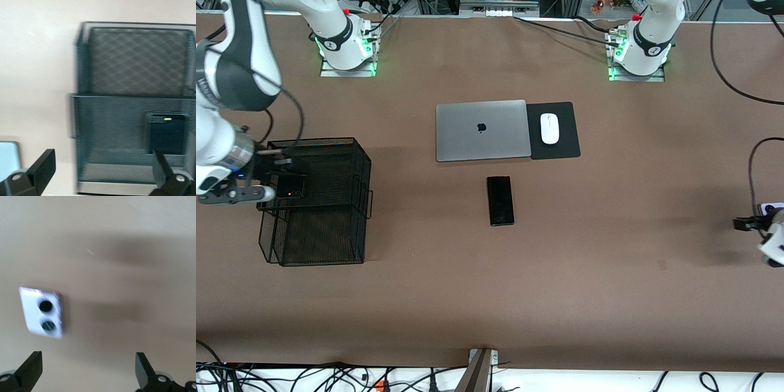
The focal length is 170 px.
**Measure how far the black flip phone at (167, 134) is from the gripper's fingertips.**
6.6 inches

